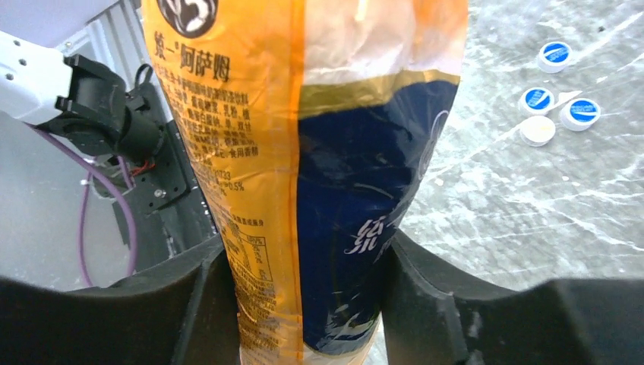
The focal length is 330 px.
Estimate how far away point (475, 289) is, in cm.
6.5
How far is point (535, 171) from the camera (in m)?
0.338
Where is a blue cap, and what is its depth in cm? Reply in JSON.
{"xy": [569, 112], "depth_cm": 33.1}
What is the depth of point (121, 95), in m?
0.374
